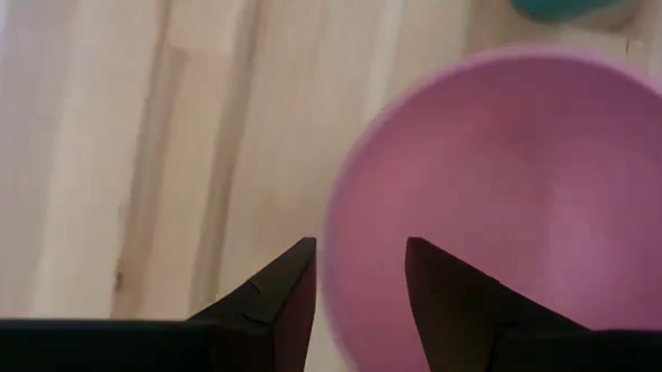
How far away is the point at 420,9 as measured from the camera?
0.665ft

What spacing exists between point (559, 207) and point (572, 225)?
0.42 inches

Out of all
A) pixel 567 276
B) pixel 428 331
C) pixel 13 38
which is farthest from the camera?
pixel 13 38

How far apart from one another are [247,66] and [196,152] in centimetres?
5.6

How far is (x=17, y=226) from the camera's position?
20.1cm

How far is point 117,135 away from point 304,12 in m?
0.126

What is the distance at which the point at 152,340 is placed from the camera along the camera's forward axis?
34 millimetres

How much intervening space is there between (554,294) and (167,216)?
21.1 centimetres

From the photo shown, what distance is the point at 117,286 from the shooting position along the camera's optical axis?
20.1 cm

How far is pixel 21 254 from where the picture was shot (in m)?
0.201

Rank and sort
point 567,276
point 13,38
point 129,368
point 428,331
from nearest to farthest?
point 129,368
point 428,331
point 567,276
point 13,38

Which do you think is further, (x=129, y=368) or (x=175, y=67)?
(x=175, y=67)

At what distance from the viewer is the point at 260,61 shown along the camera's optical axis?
0.203m

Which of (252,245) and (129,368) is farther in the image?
(252,245)

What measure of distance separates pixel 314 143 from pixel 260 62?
0.054 metres

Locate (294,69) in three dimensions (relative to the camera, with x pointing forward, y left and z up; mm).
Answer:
(203, 21, 65)

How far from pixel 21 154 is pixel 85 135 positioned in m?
0.038

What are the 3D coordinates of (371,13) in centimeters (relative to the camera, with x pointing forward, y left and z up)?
(20.3, -2.2, 9.6)

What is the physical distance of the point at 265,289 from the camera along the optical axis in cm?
7.1

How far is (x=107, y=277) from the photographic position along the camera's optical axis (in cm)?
20.1

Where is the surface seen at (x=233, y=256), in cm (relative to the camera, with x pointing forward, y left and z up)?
(20.1, 5.5, -4.0)

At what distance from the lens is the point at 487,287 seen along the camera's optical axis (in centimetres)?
7.1
